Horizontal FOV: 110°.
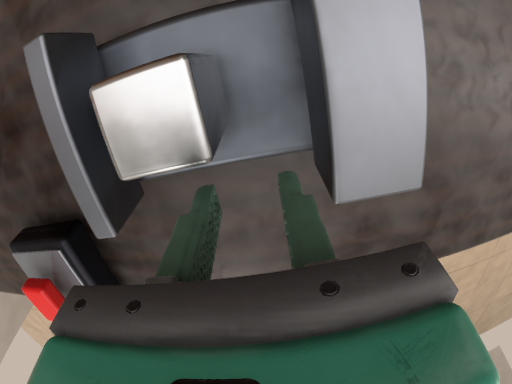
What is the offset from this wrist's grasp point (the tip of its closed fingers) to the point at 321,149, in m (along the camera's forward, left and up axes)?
(0.003, -0.044, 0.026)

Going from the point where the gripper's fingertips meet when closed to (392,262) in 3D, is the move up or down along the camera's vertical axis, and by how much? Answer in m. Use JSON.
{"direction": "down", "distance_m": 0.017}

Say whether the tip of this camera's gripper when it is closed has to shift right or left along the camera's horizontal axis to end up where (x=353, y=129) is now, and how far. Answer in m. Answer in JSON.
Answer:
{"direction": "right", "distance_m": 0.053}

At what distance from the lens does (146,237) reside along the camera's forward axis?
0.27 m

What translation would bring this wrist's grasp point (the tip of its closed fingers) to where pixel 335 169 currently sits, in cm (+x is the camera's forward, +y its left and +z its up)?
(-1.7, -4.6, 1.3)

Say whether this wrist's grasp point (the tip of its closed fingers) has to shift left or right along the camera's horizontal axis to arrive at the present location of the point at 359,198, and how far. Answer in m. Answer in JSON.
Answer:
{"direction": "right", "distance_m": 0.064}

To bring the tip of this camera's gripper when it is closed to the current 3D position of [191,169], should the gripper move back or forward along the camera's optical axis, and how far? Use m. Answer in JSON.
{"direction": "forward", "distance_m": 0.051}

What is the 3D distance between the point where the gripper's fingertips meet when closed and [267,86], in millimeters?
76

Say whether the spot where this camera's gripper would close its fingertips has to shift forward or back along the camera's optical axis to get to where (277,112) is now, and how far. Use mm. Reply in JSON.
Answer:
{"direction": "forward", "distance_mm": 27}

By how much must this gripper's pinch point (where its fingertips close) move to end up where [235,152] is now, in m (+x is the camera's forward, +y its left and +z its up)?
(0.042, 0.011, 0.030)

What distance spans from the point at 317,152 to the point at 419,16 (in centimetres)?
10.7

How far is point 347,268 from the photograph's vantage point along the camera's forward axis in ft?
0.20

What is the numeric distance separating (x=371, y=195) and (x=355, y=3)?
103 mm

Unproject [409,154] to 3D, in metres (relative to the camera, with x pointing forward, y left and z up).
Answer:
(0.131, -0.086, 0.021)

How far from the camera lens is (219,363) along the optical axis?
0.04m

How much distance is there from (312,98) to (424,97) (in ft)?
0.22

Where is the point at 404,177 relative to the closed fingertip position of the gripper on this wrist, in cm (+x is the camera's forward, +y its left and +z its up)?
(-1.5, -9.0, 0.9)

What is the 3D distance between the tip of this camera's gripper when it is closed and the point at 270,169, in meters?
0.09

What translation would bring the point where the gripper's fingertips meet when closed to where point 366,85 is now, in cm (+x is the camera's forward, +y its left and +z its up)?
(-3.9, -5.8, 5.2)

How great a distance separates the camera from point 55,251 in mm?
224
